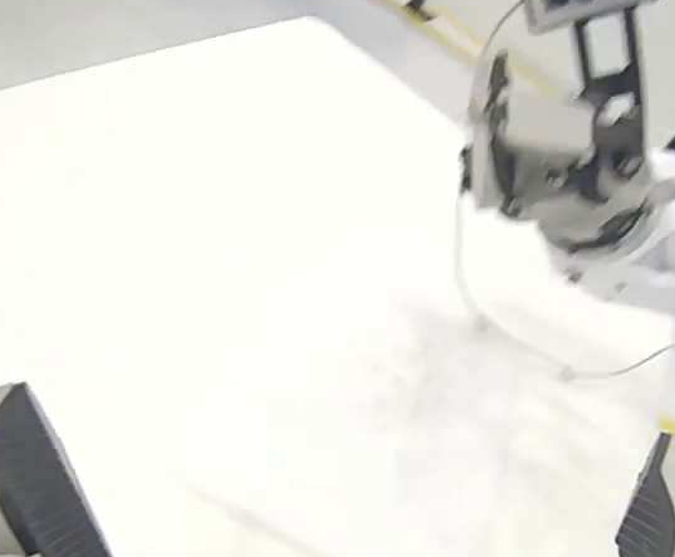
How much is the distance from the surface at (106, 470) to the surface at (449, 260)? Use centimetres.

about 37 cm

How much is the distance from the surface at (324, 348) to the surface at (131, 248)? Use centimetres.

about 15 cm

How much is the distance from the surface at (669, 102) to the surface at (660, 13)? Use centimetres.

about 37 cm

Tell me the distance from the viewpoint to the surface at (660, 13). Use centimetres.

about 264 cm

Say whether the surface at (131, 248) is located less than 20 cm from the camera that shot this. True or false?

false

